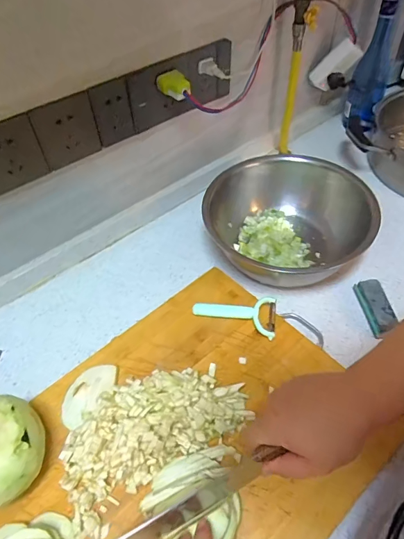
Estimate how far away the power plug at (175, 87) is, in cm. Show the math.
Edges: (156, 85), (190, 85)
True size: about 5.2 cm
Size in the image = 190 - 156 = 34 px
Focal length: about 390 px
Distance from the camera = focal length * true size / size in the image = 390 * 5.2 / 34 = 59.6 cm
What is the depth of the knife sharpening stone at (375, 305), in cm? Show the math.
Edges: (363, 280), (387, 332)
True size: about 8.6 cm
Size in the image = sqrt((387 - 363)^2 + (332 - 280)^2) = 57 px
Distance from the camera = focal length * true size / size in the image = 390 * 8.6 / 57 = 58.8 cm
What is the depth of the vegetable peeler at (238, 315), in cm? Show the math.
Edges: (193, 305), (275, 333)
True size: about 12.8 cm
Size in the image = sqrt((275 - 193)^2 + (333 - 305)^2) = 87 px
Distance from the camera = focal length * true size / size in the image = 390 * 12.8 / 87 = 57.4 cm
